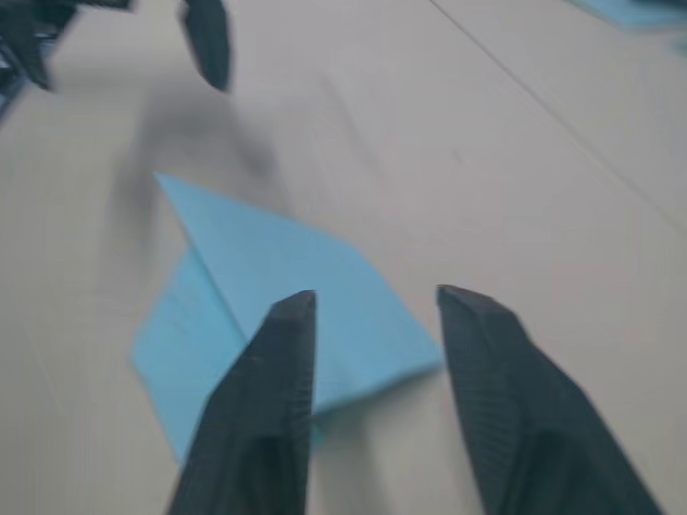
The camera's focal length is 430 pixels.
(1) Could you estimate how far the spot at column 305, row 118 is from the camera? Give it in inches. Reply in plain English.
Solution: The spot at column 305, row 118 has a depth from the camera of 11.1 inches.
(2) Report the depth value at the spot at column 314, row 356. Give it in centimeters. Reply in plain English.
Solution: From the viewpoint of this photo, the spot at column 314, row 356 is 8.5 centimeters away.
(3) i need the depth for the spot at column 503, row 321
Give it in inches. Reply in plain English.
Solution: In camera coordinates, the spot at column 503, row 321 has a depth of 3.0 inches.
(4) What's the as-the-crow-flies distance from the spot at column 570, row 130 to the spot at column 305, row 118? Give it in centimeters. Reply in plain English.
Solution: The spot at column 570, row 130 and the spot at column 305, row 118 sit about 18.3 centimeters from each other.
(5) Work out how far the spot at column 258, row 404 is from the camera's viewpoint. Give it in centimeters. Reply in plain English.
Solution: The spot at column 258, row 404 is at a depth of 6.2 centimeters.
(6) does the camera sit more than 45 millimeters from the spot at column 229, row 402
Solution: yes
